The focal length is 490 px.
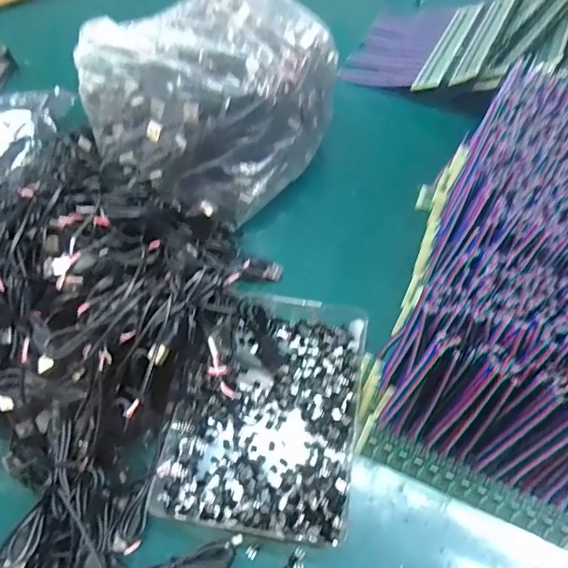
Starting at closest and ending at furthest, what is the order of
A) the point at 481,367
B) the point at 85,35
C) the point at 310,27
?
1. the point at 481,367
2. the point at 85,35
3. the point at 310,27

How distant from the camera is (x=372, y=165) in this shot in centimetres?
54.2

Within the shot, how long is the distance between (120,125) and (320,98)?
0.603ft

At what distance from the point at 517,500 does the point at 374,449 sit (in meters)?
0.10

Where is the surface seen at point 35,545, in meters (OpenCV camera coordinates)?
(-0.164, 0.173, 0.316)

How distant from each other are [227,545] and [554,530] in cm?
23.1

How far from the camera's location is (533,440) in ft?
1.02

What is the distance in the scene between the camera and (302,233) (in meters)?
0.52

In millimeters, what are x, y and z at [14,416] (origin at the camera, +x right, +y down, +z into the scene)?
(-199, 98, 361)

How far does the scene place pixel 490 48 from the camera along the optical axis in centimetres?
55.5

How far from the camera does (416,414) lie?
34.0cm

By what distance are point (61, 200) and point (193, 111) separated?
0.13m

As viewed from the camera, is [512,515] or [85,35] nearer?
[512,515]

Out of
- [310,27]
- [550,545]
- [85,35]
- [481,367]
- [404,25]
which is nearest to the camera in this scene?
[481,367]

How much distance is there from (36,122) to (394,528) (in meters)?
0.50

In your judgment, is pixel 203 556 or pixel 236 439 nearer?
pixel 203 556

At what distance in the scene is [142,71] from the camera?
0.43 meters

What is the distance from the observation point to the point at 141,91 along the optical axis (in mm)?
428

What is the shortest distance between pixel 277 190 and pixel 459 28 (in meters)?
0.32

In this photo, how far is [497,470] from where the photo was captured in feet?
1.10

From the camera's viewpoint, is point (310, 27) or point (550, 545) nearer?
point (550, 545)

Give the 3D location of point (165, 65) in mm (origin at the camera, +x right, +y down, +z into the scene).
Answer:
(-95, -174, 410)

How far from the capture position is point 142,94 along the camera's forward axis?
0.43 metres
